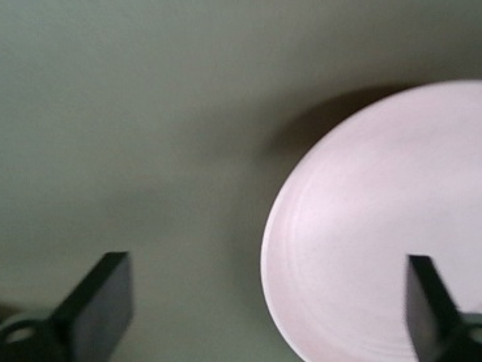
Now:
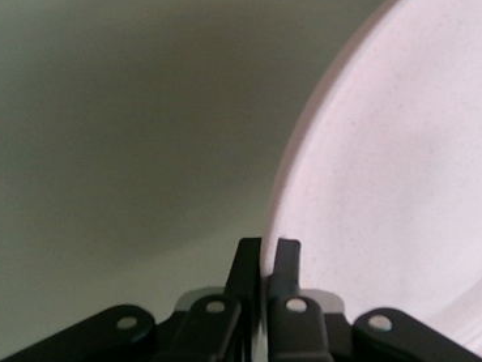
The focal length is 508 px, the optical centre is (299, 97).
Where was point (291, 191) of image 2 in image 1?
moved
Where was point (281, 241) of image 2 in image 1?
on the gripper
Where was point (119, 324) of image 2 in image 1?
on the gripper
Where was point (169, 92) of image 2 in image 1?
out of view
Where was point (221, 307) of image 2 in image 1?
on the gripper
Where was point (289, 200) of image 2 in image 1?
moved
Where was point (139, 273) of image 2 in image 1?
out of view
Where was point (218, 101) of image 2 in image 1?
out of view
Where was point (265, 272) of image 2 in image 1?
on the gripper
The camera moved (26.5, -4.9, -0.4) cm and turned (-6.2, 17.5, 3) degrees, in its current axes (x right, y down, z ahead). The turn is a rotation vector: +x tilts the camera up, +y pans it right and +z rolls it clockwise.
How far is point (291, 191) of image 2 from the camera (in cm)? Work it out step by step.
Match in image 1: it moved, so can't triangulate
Estimated depth ≈ 14.4 cm
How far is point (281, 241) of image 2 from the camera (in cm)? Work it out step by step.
Match in image 1: it moves with the camera, so can't triangulate
Estimated depth ≈ 15.6 cm
